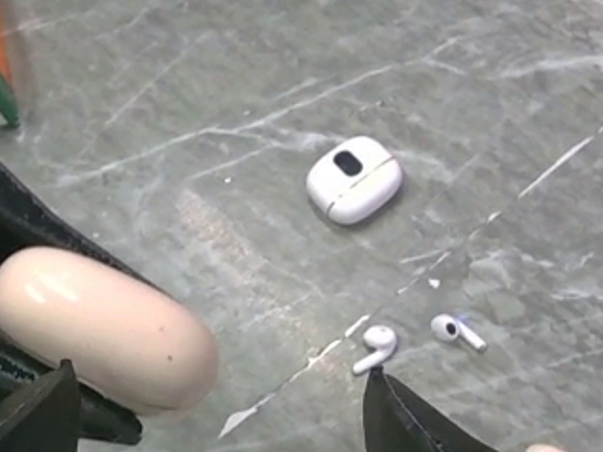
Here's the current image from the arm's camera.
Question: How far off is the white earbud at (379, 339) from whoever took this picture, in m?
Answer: ~0.415 metres

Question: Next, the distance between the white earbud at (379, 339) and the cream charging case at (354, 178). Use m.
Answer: ~0.096 metres

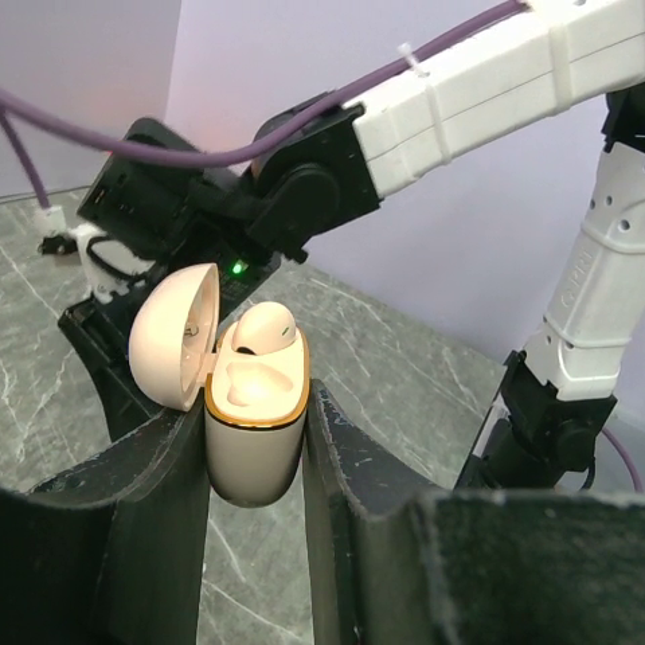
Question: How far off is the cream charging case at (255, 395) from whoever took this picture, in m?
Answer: ~0.113 metres

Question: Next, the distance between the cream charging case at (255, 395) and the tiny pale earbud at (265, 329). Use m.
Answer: ~0.022 metres

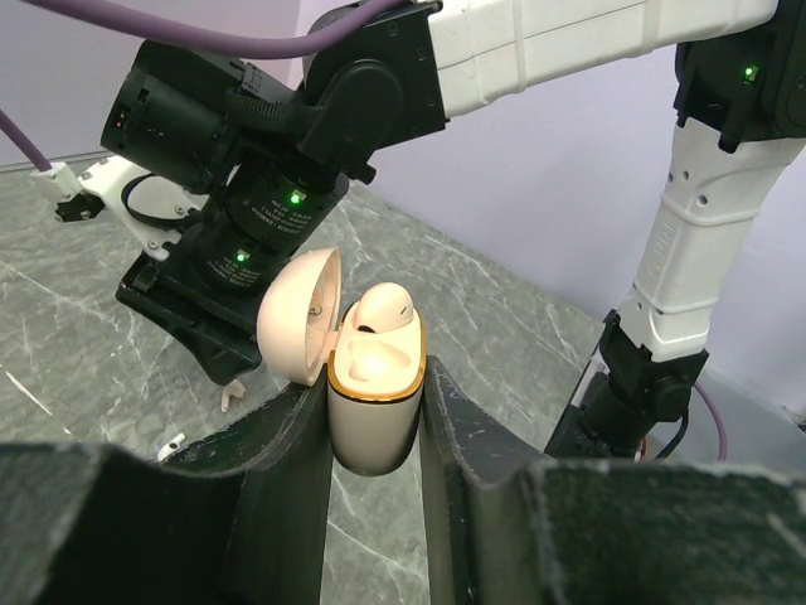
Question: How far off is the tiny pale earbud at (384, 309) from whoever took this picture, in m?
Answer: ~0.129 metres

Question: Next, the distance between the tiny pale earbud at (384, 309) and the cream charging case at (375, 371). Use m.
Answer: ~0.022 metres

